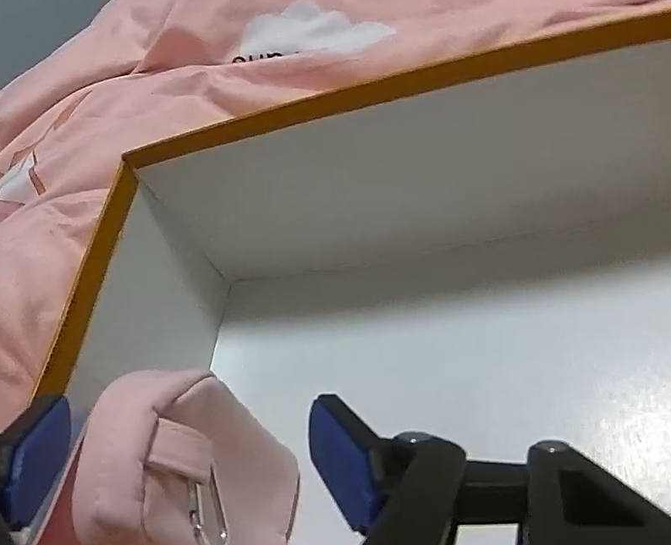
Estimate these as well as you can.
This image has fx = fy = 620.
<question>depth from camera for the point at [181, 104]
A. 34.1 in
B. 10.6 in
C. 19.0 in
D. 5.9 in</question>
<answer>C</answer>
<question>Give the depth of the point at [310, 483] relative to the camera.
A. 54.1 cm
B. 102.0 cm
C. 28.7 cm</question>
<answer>C</answer>
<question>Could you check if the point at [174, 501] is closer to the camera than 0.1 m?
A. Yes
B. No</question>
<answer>B</answer>
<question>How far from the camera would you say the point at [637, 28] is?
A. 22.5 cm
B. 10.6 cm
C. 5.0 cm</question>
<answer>A</answer>
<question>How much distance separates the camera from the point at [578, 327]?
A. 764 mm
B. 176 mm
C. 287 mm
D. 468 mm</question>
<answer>C</answer>
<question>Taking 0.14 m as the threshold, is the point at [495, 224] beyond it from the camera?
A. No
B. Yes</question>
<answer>B</answer>
